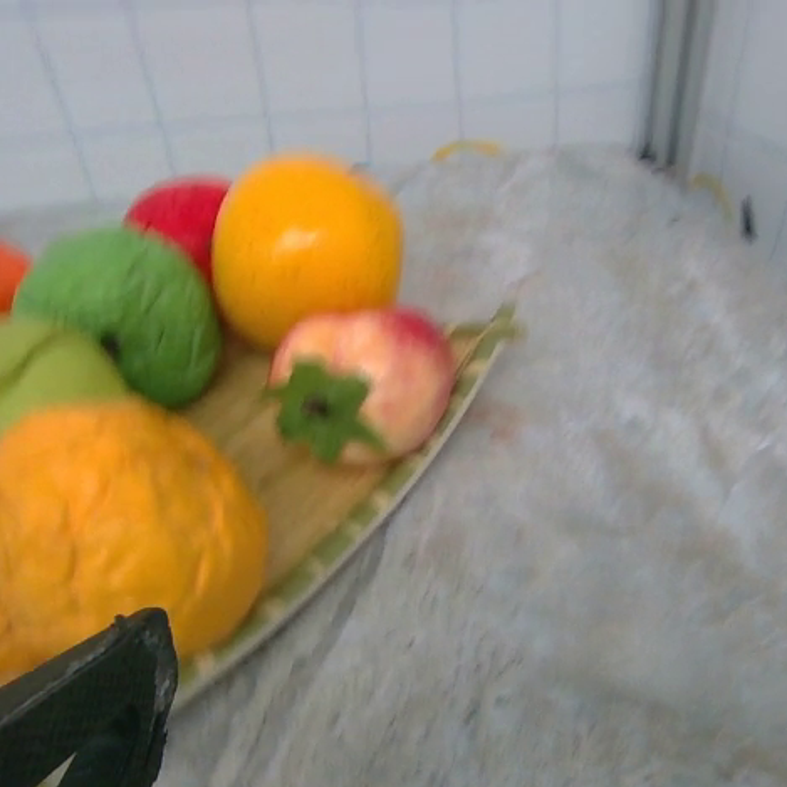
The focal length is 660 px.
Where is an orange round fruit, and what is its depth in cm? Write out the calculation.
Position in the image: (306, 242)
Endpoints: (213, 274), (395, 208)
Apparent span = sqrt((395 - 213)^2 + (274 - 208)^2) = 194 px
Physical span ≈ 7.3 cm
Depth = focal length * physical span / apparent span = 660 * 7.3 / 194 = 24.8 cm
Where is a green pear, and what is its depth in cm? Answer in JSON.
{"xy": [9, 368], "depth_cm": 17.6}
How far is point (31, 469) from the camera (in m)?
0.135
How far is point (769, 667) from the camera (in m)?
0.176
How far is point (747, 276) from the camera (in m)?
0.344
